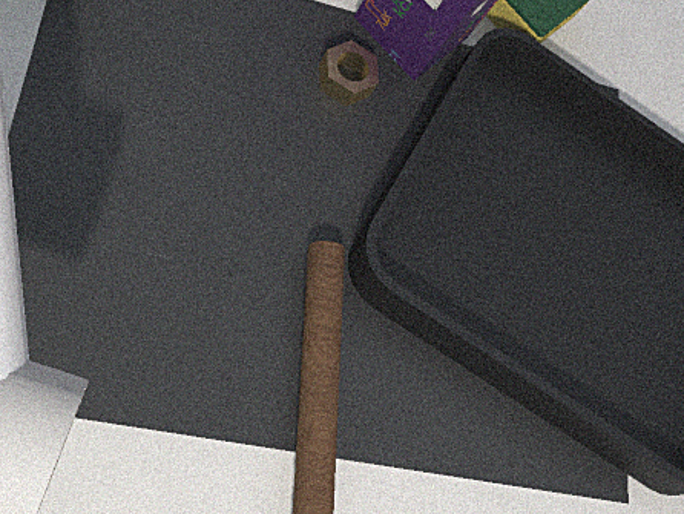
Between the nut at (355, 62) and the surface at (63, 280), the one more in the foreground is the surface at (63, 280).
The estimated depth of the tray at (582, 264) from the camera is 0.69 m.
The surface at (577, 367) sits 0.66 m from the camera.
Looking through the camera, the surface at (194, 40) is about 0.65 m away.
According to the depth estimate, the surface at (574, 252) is 0.69 m from the camera.
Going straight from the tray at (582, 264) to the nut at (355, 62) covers 0.23 m.
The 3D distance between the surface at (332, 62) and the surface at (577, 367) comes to 0.28 m.
